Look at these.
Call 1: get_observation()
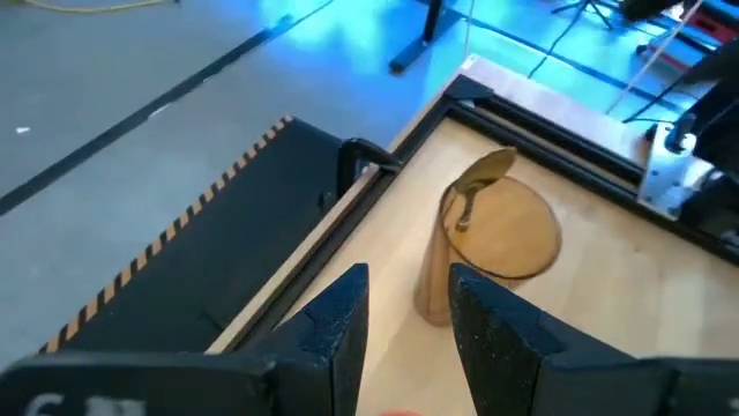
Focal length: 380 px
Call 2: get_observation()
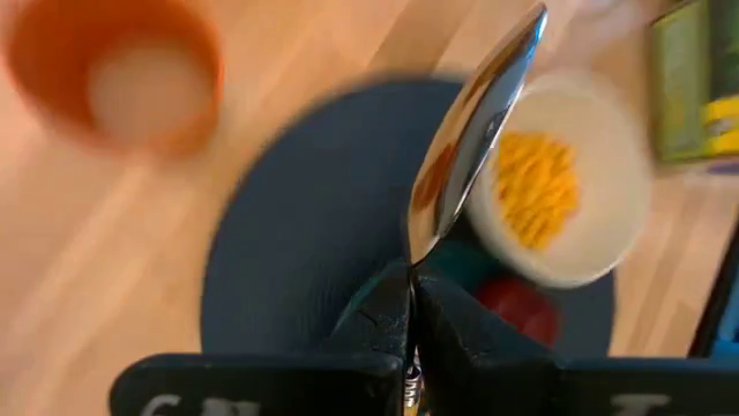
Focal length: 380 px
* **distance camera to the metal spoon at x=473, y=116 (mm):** 92
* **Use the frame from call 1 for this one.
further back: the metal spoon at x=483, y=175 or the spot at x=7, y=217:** spot at x=7, y=217
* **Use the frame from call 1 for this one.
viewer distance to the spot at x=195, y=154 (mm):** 1500
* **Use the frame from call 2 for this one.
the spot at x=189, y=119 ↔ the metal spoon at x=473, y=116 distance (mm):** 222
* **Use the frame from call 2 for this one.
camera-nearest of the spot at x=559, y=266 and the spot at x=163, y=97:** spot at x=163, y=97
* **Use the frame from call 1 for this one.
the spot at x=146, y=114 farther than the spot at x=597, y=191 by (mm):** 1090
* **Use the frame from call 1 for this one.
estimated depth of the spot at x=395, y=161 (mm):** 459
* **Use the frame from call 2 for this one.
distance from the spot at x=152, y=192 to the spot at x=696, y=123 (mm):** 492
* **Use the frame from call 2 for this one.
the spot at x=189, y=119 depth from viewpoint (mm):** 252
